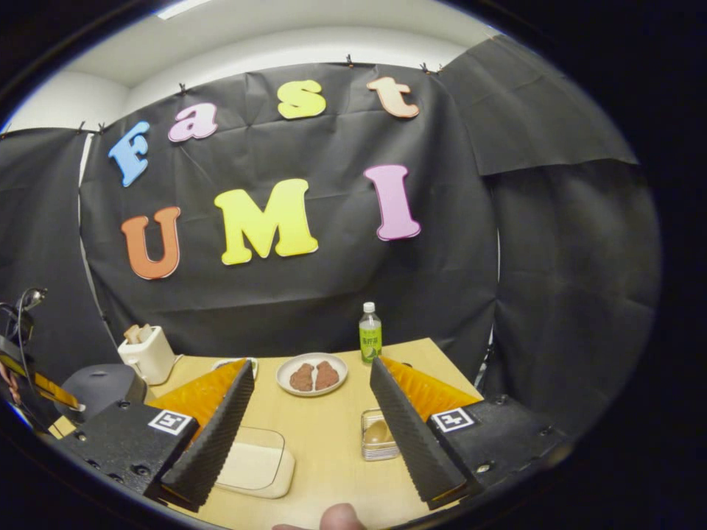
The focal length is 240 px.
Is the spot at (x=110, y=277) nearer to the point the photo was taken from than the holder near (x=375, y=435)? nope
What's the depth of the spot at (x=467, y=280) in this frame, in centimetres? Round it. 90 centimetres
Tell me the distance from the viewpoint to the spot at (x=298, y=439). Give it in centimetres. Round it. 35 centimetres
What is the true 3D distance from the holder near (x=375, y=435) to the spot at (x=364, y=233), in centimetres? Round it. 69 centimetres
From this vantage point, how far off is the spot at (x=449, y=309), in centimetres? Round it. 91 centimetres
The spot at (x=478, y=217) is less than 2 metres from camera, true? yep
